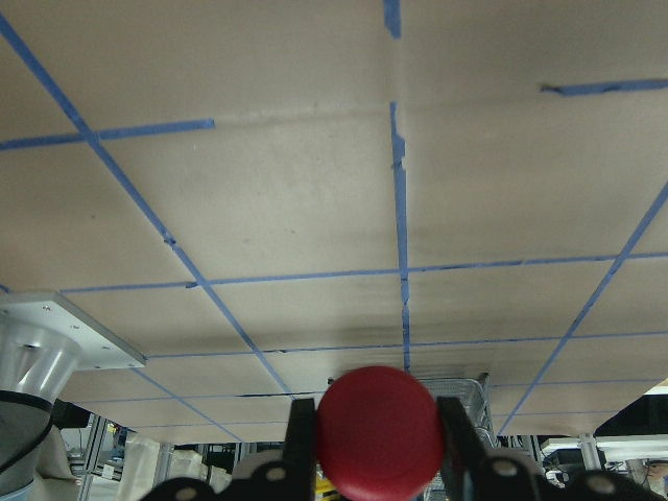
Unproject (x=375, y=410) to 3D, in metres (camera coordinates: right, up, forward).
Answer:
(0.011, -0.046, 0.140)

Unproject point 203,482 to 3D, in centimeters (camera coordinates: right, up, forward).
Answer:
(-3.0, -5.2, 10.9)

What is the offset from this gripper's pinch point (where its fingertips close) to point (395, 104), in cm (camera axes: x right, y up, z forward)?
(3.0, 16.5, 19.2)

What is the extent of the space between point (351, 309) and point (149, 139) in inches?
13.88

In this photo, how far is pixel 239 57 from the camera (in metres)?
0.319

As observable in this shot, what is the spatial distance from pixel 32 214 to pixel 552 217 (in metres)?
0.502

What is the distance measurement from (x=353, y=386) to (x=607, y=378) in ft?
3.006

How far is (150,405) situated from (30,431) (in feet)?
1.363

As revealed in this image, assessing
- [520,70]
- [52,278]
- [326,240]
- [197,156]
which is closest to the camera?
[520,70]

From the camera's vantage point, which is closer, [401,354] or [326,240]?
[326,240]

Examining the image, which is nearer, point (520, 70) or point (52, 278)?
point (520, 70)

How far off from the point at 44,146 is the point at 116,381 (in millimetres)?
637

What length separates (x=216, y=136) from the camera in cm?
37.8

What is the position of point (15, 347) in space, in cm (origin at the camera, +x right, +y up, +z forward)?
(-43.9, -12.9, 65.9)

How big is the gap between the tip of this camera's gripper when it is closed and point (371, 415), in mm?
23

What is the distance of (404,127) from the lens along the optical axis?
371 mm

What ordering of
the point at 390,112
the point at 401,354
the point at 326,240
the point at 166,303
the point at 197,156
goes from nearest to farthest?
the point at 390,112 → the point at 197,156 → the point at 326,240 → the point at 166,303 → the point at 401,354

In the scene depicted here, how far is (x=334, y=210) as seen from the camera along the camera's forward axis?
0.459m

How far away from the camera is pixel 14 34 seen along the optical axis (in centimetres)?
30.3

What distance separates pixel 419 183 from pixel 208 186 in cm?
18.7

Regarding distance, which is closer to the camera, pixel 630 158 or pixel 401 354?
pixel 630 158

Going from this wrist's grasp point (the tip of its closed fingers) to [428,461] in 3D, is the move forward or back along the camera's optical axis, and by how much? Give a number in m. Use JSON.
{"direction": "back", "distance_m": 0.027}

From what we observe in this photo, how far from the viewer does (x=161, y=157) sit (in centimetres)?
39.7

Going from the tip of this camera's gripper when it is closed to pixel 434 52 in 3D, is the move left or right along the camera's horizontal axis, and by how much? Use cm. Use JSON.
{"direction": "right", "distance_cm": 5.1}

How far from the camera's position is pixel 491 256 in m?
0.531

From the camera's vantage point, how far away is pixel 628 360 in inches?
32.08

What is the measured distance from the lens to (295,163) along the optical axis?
40.4cm
